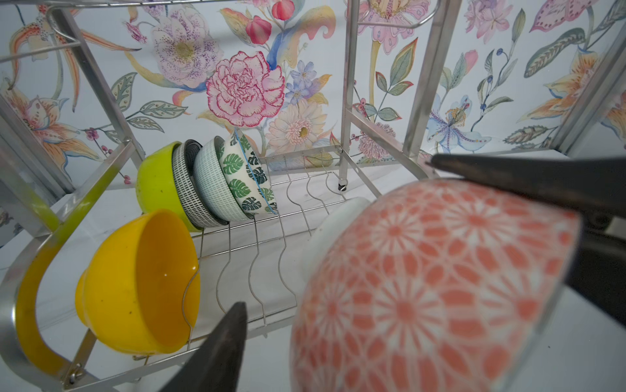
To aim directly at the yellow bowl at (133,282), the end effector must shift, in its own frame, down.
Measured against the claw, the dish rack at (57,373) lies left.
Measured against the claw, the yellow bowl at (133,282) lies left.
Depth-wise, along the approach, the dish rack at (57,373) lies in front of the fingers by 20 mm.
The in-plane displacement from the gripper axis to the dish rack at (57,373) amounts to 165 mm left and 78 mm down.
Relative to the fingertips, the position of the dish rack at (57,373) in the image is lower.
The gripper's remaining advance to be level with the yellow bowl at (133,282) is 43 mm.
